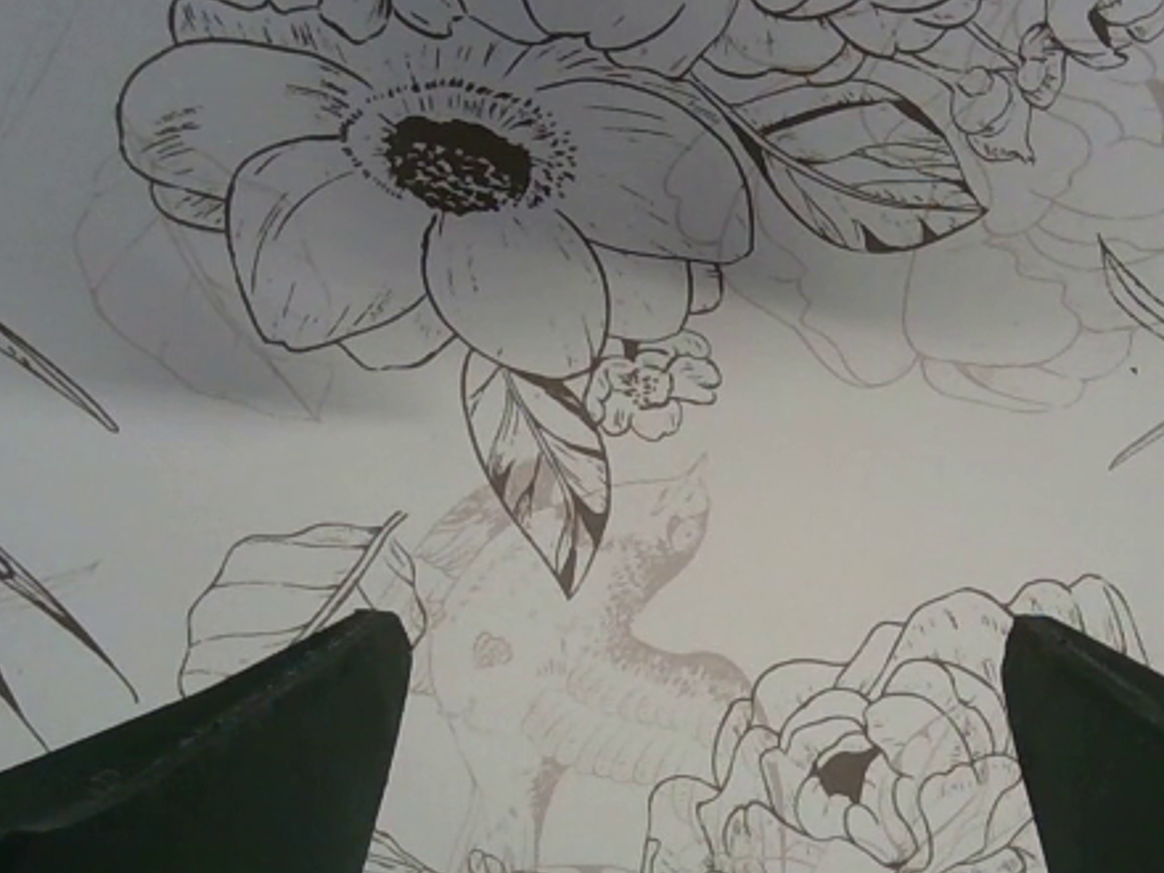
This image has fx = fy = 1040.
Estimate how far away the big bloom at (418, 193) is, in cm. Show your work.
Real size ≈ 9.7 cm
Opposite edges: (120, 126), (718, 262)
Apparent size = sqrt((718 - 120)^2 + (262 - 126)^2) = 613 px
Distance from the camera = focal length * real size / apparent size = 1040 * 9.7 / 613 = 16.5 cm
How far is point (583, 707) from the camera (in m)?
0.217
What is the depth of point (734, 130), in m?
0.175
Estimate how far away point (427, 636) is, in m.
0.203
